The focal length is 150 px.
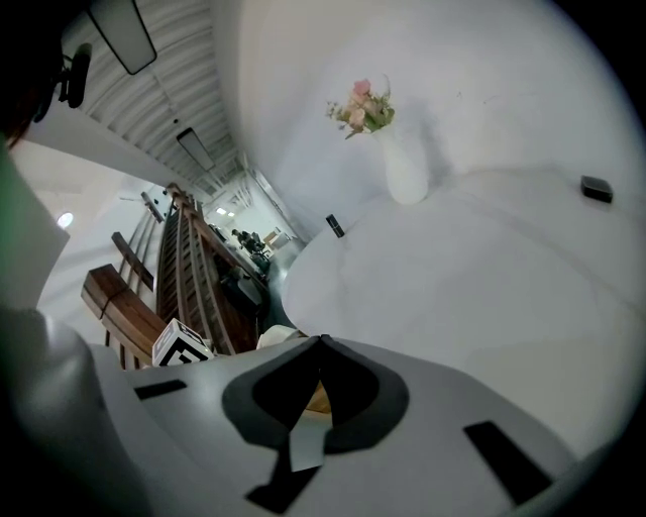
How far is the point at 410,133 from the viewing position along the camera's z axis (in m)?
0.370

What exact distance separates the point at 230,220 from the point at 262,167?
2.275 meters

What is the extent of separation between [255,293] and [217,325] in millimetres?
874

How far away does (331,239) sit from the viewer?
1.593 ft

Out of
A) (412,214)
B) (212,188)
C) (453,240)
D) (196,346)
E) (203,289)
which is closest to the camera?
(196,346)

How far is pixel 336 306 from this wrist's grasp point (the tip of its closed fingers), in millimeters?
151

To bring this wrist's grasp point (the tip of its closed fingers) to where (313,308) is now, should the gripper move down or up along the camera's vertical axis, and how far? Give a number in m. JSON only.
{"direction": "down", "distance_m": 0.037}

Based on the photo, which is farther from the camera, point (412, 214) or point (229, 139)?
point (229, 139)

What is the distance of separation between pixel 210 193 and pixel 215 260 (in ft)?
7.574

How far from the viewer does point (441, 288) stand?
0.160 m

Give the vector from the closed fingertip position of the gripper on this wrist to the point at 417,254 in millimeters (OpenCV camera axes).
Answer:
(164, -63, 119)

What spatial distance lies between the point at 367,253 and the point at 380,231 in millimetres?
79

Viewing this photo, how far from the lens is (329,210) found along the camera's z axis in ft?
4.260

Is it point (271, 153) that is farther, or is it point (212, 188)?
point (212, 188)

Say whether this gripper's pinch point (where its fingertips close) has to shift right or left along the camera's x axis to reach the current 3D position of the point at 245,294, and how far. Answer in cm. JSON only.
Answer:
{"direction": "left", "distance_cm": 92.5}

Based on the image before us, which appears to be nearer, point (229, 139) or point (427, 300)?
point (427, 300)

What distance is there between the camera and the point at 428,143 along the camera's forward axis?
0.349 m

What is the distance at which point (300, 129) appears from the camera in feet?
2.515

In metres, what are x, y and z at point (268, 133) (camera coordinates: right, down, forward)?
(-0.457, -1.124, 1.080)

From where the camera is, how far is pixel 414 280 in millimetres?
196

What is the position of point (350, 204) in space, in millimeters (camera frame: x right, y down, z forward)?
(198, -376, 970)

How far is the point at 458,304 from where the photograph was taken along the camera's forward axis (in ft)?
0.435

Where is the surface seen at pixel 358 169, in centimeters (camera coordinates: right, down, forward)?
(19.0, -46.1, 68.6)

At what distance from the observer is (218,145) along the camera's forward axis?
2031 mm

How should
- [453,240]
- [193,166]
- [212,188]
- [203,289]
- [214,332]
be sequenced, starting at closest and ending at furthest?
[453,240] < [214,332] < [203,289] < [193,166] < [212,188]

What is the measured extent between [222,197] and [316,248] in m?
4.058

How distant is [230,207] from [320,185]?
342.3 centimetres
